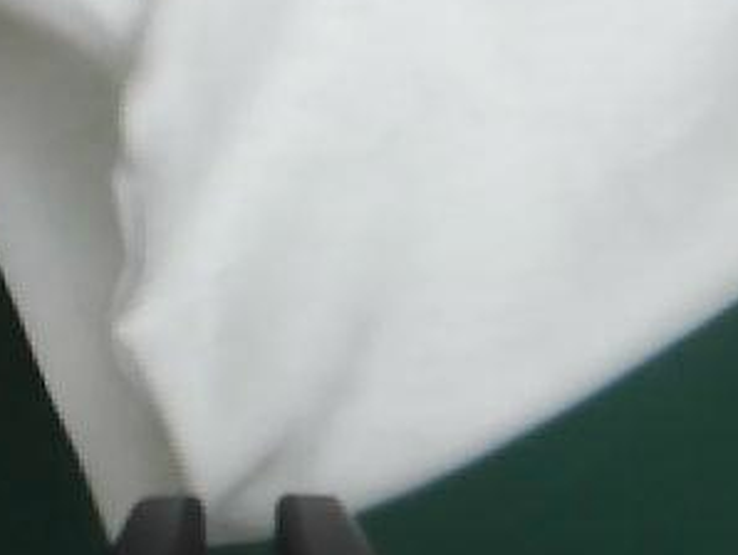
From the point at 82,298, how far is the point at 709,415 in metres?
0.12

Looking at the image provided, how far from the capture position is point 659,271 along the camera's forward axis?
21.8cm

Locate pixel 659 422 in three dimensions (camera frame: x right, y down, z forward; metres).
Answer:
(0.052, 0.026, 0.231)

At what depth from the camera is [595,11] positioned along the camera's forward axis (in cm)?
20.6

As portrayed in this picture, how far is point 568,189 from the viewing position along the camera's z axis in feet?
0.69

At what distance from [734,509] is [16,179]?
14.5 cm

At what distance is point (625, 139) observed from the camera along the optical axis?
0.21m

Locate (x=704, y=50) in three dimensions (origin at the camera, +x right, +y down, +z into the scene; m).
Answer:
(0.055, -0.038, 0.210)

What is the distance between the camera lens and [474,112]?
0.20m

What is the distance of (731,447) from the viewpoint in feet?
0.77

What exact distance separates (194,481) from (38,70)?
69 mm

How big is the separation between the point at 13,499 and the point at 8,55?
0.08 meters

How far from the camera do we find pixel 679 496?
236 millimetres

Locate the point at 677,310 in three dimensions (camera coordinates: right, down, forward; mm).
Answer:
(53, 6, 221)

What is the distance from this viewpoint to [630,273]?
0.22 m

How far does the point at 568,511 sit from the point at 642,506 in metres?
0.01

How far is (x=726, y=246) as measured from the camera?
0.723 feet
